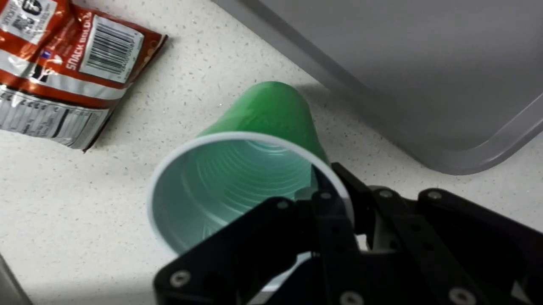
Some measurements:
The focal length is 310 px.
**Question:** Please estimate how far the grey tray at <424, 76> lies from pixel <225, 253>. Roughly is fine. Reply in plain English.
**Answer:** The direct distance between the grey tray at <424, 76> and pixel <225, 253> works out to 25 centimeters.

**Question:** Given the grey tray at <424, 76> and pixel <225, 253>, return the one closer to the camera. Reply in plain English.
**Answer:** In the depth comparison of the grey tray at <424, 76> and pixel <225, 253>, the closer one is pixel <225, 253>.

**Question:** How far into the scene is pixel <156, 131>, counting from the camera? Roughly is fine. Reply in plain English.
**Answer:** Pixel <156, 131> sits 29 centimeters from the camera.

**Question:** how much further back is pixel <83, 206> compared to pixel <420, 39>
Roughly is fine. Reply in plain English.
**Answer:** Compared with pixel <420, 39>, pixel <83, 206> is farther from the lens by 7 centimeters.

